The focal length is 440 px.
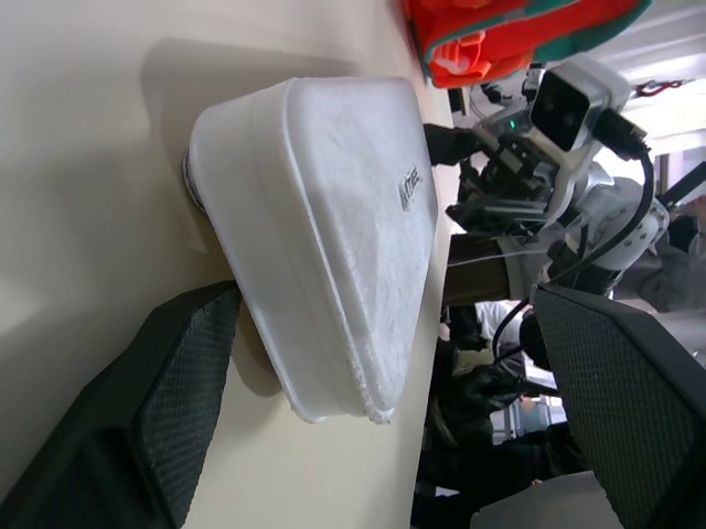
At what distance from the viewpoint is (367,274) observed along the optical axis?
9.5 centimetres

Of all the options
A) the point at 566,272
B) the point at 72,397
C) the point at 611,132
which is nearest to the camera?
the point at 72,397

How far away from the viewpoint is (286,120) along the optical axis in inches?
3.04

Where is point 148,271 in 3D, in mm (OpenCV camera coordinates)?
(-39, 1, 85)

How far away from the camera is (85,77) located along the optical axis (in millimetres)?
76

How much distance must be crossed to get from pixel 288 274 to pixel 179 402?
0.031 metres

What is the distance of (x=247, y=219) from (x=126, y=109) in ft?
0.106

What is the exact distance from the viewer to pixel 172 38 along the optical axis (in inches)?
3.77

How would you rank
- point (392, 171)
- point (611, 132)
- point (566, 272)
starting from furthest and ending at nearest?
point (566, 272)
point (611, 132)
point (392, 171)

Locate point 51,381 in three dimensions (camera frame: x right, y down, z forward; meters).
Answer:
(-0.047, 0.018, 0.068)

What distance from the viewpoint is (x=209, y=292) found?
0.083 m

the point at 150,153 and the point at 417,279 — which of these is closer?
the point at 150,153

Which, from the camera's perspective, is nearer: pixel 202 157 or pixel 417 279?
pixel 202 157

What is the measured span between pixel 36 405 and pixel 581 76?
0.294 meters

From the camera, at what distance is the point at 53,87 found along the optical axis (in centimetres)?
7.0

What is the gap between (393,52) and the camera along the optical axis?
33.8 centimetres

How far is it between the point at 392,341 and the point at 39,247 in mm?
73

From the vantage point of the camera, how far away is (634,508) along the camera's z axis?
6.6 centimetres

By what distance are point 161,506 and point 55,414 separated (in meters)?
0.023

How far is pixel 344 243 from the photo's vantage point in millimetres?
86

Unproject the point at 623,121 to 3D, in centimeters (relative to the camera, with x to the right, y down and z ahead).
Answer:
(15.8, -8.4, 24.3)

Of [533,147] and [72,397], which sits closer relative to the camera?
[72,397]
